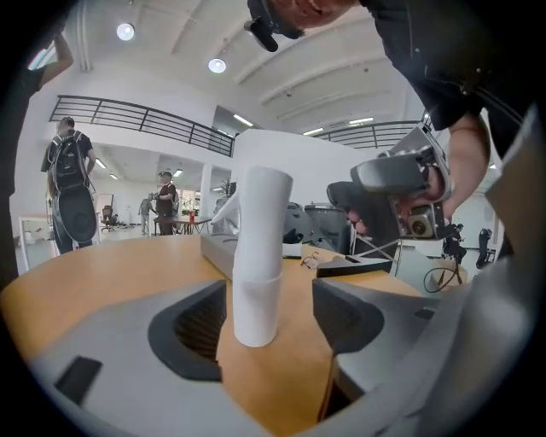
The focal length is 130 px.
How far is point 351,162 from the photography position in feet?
8.226

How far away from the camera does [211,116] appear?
4.608m

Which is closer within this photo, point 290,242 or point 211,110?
point 290,242

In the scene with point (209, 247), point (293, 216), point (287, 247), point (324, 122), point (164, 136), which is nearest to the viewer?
point (209, 247)

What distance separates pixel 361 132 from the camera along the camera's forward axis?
12.699 ft

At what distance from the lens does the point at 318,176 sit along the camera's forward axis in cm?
298.3

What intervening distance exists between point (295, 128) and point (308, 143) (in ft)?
22.593

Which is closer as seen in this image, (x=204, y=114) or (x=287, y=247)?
(x=287, y=247)

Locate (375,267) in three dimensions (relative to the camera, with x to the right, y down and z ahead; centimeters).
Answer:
(40.4, 20.5, 40.2)

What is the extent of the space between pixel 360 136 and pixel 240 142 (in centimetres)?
501.1

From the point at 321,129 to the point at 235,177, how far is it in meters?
6.842

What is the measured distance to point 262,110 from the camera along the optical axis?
6.460 meters

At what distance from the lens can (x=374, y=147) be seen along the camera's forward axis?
12.077 ft

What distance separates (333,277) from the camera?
1.238ft

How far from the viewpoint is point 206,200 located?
4917 mm

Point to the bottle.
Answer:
(256, 264)

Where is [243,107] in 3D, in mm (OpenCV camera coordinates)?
(-1546, -5805, 5604)

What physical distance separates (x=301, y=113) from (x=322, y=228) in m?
8.427
